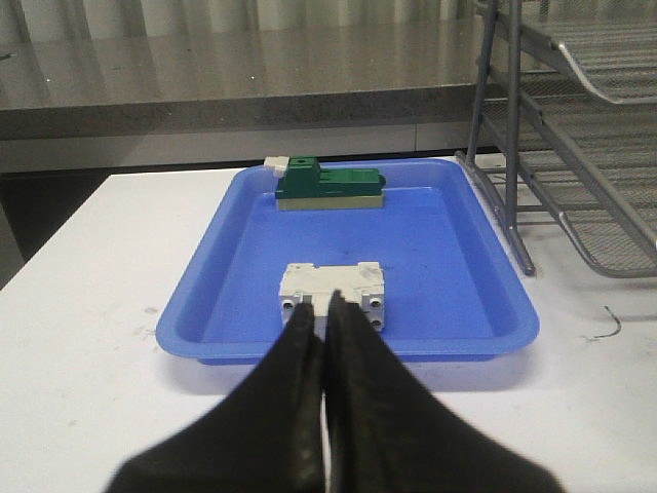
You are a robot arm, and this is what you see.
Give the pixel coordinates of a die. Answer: No die in this image
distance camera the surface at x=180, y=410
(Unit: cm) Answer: 32.1 cm
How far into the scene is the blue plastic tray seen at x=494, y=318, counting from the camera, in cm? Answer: 36.8 cm
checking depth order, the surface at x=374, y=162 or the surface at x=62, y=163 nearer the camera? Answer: The surface at x=374, y=162
